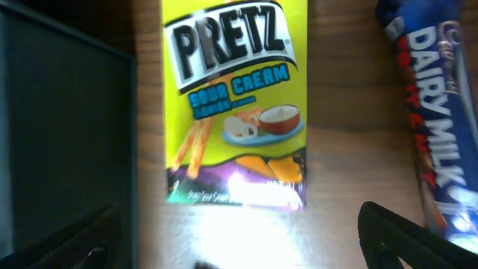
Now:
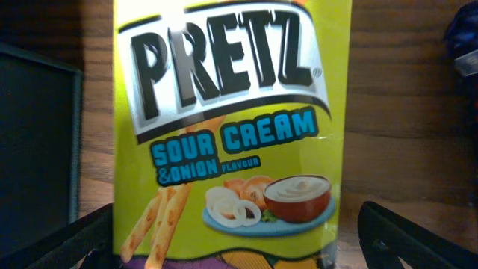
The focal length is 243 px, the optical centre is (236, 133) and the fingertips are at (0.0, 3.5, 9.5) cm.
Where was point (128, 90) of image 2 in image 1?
[172, 62]
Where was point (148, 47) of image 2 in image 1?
[184, 34]
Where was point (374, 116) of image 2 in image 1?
[335, 73]
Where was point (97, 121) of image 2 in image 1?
[147, 92]
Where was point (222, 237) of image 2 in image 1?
[234, 148]
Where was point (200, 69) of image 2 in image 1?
[216, 45]
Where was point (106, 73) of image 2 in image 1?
[152, 58]
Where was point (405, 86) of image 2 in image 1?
[354, 51]
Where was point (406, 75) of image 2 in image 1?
[354, 44]
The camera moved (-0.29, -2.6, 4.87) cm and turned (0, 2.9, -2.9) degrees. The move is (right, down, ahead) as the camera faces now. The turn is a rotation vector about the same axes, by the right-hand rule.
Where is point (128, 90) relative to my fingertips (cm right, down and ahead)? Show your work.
In image 1: (172, 62)
Lens distortion: small
Without the rotation = (172, 62) rotated by (0, -2.9, 2.9) degrees = (162, 57)
Shift in x = 162 - 128 = 34 px
Pixels from centre = 162 - 236 = -74 px
Depth = (focal length × move right - pixels from centre × move ahead) / shift = (243 × (-0.29) - (-74) × 4.87) / 34 = (-70.47 - (-360.38)) / 34 = 289.91 / 34 = 8.5 cm
Right of the camera = (x - centre x) × depth / focal length = (128 - 236) × 8.5 / 243 = -3.8 cm
Down from the camera = (y - centre y) × depth / focal length = (90 - 133) × 8.5 / 243 = -1.5 cm
From the fingertips = (right, down, depth) - fingertips = (-3.8, -1.5, 8.5) - (0.0, 3.5, 9.5) = (-3.8, -5.0, -1.0) cm
Between the fingers? no
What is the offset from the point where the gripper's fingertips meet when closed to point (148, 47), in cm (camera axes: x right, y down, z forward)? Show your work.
In image 1: (184, 34)
Lens distortion: small
Without the rotation = (184, 34) rotated by (0, -2.9, 2.9) degrees = (176, 30)
Shift in x = 176 - 148 = 28 px
Pixels from centre = 176 - 236 = -60 px
Depth = (focal length × move right - pixels from centre × move ahead) / shift = (243 × (-0.29) - (-60) × 4.87) / 28 = (-70.47 - (-292.2)) / 28 = 221.73 / 28 = 7.9 cm
Right of the camera = (x - centre x) × depth / focal length = (148 - 236) × 7.9 / 243 = -2.9 cm
Down from the camera = (y - centre y) × depth / focal length = (47 - 133) × 7.9 / 243 = -2.8 cm
From the fingertips = (right, down, depth) - fingertips = (-2.9, -2.8, 7.9) - (0.0, 3.5, 9.5) = (-2.9, -6.3, -1.6) cm
Between the fingers? no
